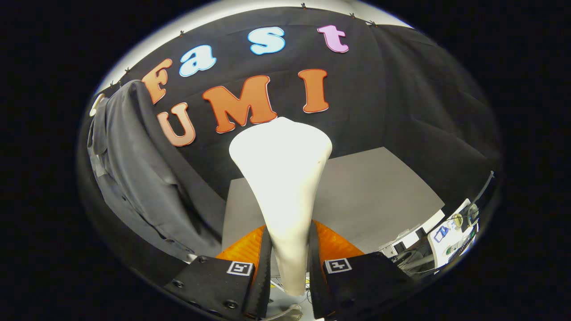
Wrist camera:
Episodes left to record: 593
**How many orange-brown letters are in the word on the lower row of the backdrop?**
Three letters

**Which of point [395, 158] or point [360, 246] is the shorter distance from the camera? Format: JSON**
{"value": "point [360, 246]"}

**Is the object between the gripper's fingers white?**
Yes, it is.

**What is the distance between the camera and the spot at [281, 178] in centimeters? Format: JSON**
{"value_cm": 11.3}

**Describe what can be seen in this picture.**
A fisheye view shows a gripper with orange and black parts around a pale object that widens at one end, in front of a dark cloth backdrop decorated with colourful letters.

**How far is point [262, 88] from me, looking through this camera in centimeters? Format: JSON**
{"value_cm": 69.8}

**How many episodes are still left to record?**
593 episodes

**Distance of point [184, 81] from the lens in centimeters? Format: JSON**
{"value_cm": 50.8}

